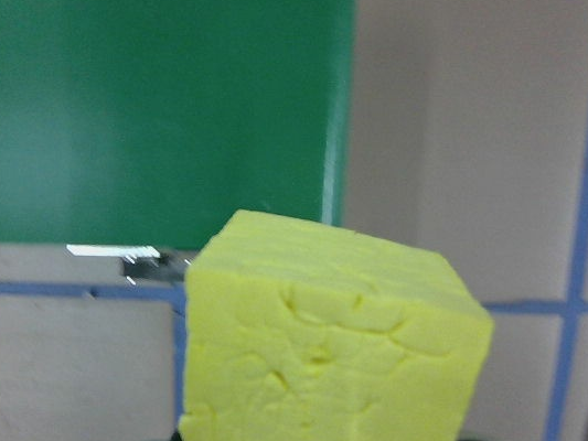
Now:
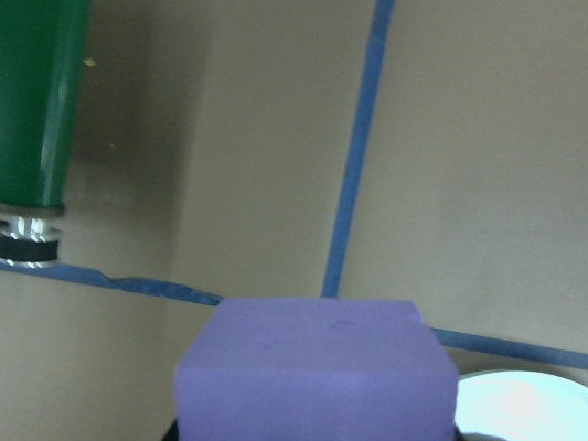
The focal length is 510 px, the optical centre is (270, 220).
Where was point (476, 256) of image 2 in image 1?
out of view
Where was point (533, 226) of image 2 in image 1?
out of view
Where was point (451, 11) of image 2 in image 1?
out of view
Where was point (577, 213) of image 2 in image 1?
out of view
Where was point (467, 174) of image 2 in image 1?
out of view
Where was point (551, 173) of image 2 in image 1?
out of view
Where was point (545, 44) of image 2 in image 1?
out of view
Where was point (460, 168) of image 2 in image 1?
out of view
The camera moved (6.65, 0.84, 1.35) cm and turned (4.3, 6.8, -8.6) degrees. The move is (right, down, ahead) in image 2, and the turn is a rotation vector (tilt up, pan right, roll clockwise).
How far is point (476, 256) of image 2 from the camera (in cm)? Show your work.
Match in image 1: out of view, so can't triangulate
Depth ~ 30.1 cm
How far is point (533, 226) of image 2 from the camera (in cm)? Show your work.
Match in image 1: out of view, so can't triangulate
Depth ~ 30.1 cm
